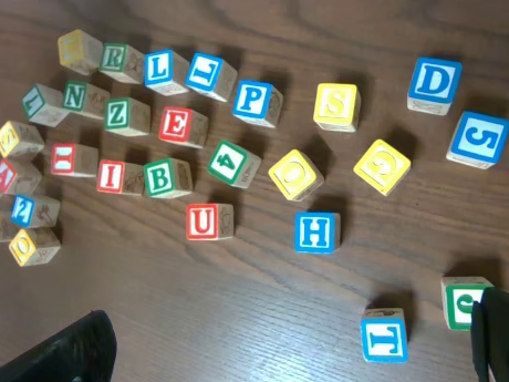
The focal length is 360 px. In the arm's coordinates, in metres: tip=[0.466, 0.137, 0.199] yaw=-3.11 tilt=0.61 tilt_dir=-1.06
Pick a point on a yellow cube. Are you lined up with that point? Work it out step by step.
Yellow cube: at (383, 165)
Where the gripper would land if lowered straight down: (362, 268)
Error right in the picture ≈ 0.019 m
Error up in the picture ≈ 0.076 m
Picture right, in the arm's axes = (cos(yaw), sin(yaw)) = (cos(-3.11), sin(-3.11)) = (-1.000, -0.032)
Picture up, in the arm's axes = (-sin(yaw), cos(yaw)) = (0.032, -1.000)
Move = error right × picture right + error up × picture up = 0.019 × (-1.000, -0.032) + 0.076 × (0.032, -1.000) = (-0.017, -0.077) m
Goal = tip + move = (0.466, 0.137) + (-0.017, -0.077) = (0.449, 0.060) m
Distance to move = √((-0.017)² + (-0.077)²) = 0.079 m
Lined up (within 0.02 m)? 0.079 ≥ 0.02, so no
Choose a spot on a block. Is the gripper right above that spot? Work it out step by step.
Block: at (437, 72)
Where the gripper would land if lowered straight down: (362, 268)
Error right in the picture ≈ 0.058 m
Error up in the picture ≈ 0.140 m
Picture right, in the arm's axes = (cos(yaw), sin(yaw)) = (cos(-3.11), sin(-3.11)) = (-1.000, -0.032)
Picture up, in the arm's axes = (-sin(yaw), cos(yaw)) = (0.032, -1.000)
Move = error right × picture right + error up × picture up = 0.058 × (-1.000, -0.032) + 0.140 × (0.032, -1.000) = (-0.054, -0.142) m
Goal = tip + move = (0.466, 0.137) + (-0.054, -0.142) = (0.412, -0.005) m
Distance to move = √((-0.054)² + (-0.142)²) = 0.152 m
Lined up (within 0.02 m)? 0.152 ≥ 0.02, so no
